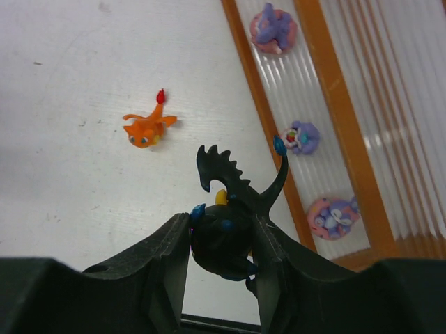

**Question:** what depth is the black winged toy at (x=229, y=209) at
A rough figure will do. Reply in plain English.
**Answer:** From where the picture was taken, the black winged toy at (x=229, y=209) is about 6 inches away.

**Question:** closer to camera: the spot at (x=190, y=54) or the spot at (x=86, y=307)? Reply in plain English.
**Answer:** Between the spot at (x=86, y=307) and the spot at (x=190, y=54), the nearer to the camera turns out to be the spot at (x=86, y=307).

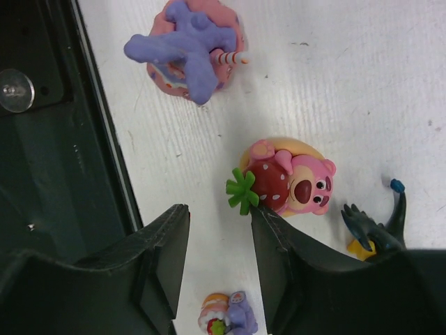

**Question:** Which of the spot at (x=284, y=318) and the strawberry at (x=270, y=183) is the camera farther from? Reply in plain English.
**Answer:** Of the spot at (x=284, y=318) and the strawberry at (x=270, y=183), the camera is farther from the strawberry at (x=270, y=183).

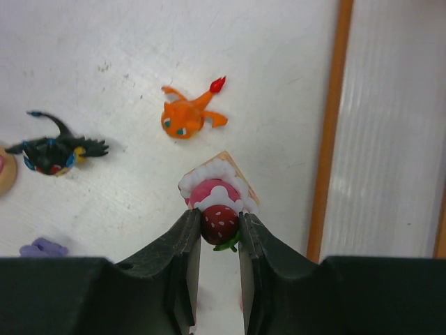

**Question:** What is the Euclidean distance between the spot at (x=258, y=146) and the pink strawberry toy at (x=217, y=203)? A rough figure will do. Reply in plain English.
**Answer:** The direct distance between the spot at (x=258, y=146) and the pink strawberry toy at (x=217, y=203) works out to 7 inches.

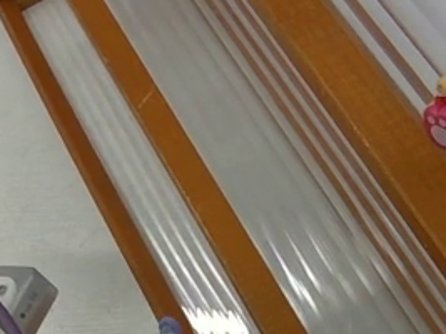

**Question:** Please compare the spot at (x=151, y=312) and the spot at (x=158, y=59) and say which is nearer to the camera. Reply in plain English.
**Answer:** Of the spot at (x=158, y=59) and the spot at (x=151, y=312), the one nearer the lens is the spot at (x=151, y=312).

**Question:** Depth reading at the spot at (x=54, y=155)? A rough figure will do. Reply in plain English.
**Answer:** Relative to the camera, the spot at (x=54, y=155) sits at a depth of 22 inches.

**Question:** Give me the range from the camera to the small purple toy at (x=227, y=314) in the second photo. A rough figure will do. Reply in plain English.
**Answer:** The distance from the camera to the small purple toy at (x=227, y=314) in the second photo is 8 inches.

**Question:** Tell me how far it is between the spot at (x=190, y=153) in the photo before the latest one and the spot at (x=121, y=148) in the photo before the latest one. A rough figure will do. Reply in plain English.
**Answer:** Going straight from the spot at (x=190, y=153) in the photo before the latest one to the spot at (x=121, y=148) in the photo before the latest one covers 3 inches.

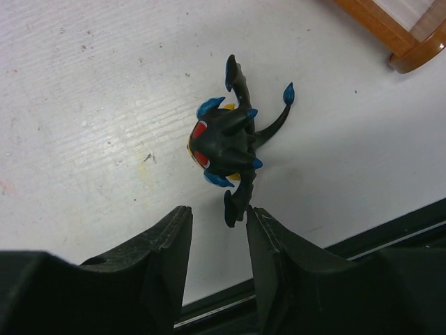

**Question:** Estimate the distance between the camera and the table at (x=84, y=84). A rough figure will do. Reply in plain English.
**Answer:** The table at (x=84, y=84) sits 8 inches from the camera.

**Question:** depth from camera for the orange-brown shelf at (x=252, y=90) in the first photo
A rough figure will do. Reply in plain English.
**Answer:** The photo places the orange-brown shelf at (x=252, y=90) in the first photo at a depth of 15 inches.

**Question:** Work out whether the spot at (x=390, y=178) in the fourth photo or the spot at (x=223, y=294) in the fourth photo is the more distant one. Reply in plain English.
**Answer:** Of the spot at (x=390, y=178) in the fourth photo and the spot at (x=223, y=294) in the fourth photo, the more distant from the viewpoint is the spot at (x=223, y=294) in the fourth photo.

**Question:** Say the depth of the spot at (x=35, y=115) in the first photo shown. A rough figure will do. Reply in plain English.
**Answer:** As far as I can tell, the spot at (x=35, y=115) in the first photo shown is 16 inches from the camera.

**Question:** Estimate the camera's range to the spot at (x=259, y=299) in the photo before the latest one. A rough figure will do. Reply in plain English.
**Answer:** The depth of the spot at (x=259, y=299) in the photo before the latest one is 14 inches.

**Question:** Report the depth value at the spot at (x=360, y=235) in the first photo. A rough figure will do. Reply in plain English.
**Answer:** Along the camera's viewing axis, the spot at (x=360, y=235) in the first photo is 16 inches out.

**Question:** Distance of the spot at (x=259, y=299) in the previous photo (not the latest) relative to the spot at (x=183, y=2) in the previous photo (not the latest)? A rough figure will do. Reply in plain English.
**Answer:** Measured point to point, the spot at (x=183, y=2) in the previous photo (not the latest) and the spot at (x=259, y=299) in the previous photo (not the latest) are 14 inches apart.

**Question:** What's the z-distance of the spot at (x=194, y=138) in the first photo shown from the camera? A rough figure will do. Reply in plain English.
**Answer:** The range from the camera to the spot at (x=194, y=138) in the first photo shown is 16 inches.

